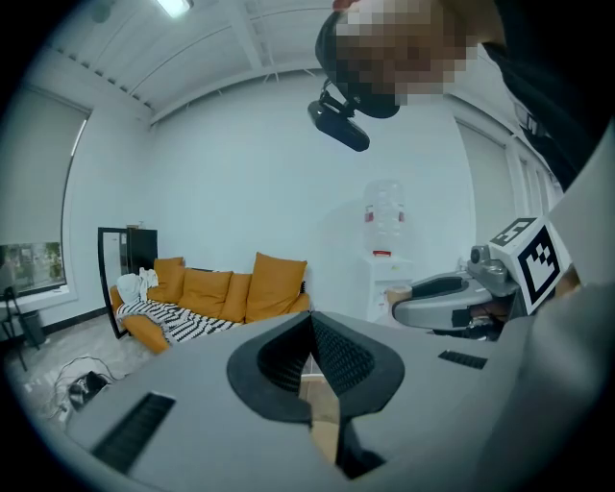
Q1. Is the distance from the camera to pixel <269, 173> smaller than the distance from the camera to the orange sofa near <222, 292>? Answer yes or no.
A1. no

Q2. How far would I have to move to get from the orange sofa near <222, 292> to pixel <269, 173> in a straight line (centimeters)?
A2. 105.2

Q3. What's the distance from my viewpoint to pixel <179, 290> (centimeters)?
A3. 102.8

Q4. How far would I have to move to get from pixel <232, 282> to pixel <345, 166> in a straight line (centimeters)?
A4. 130.9

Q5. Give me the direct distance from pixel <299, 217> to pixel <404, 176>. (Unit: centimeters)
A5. 97.1

